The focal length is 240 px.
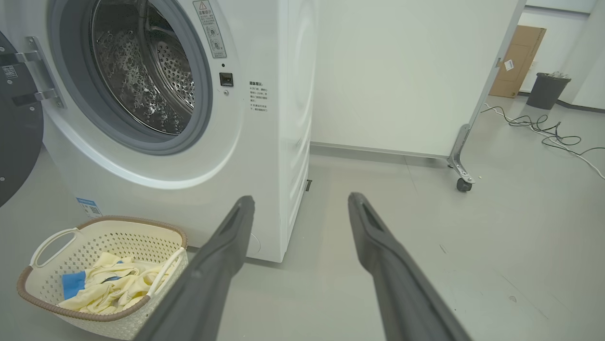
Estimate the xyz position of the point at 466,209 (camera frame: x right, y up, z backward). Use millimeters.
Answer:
(583, -138, -838)

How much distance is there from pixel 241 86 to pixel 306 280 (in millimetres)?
464

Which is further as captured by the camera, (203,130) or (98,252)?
(98,252)

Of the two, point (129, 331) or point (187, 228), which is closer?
point (129, 331)

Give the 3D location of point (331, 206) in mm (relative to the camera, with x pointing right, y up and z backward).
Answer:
(101, -124, -823)

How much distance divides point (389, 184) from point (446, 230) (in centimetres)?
26.8

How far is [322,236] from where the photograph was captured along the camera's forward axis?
27.82 inches

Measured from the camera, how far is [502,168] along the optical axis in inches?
42.97

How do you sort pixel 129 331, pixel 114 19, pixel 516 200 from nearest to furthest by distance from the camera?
1. pixel 129 331
2. pixel 114 19
3. pixel 516 200

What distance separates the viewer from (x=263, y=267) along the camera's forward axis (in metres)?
0.612

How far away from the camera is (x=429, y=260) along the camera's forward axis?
2.127 ft

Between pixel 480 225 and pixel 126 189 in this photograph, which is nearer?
pixel 126 189

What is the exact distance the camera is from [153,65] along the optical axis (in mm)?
594

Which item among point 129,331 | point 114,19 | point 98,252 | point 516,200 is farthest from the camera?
point 516,200

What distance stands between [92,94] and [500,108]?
8.447ft

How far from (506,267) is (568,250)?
25.3 centimetres

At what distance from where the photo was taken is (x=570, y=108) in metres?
2.065

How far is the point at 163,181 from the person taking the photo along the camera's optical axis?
53.3 cm

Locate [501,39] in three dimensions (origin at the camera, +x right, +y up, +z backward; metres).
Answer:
(0.682, 0.450, -0.792)

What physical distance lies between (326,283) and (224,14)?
57.4 centimetres

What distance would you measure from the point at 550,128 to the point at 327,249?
6.395 feet

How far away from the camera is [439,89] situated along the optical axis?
904mm

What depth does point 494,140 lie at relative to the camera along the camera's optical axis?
1383 mm
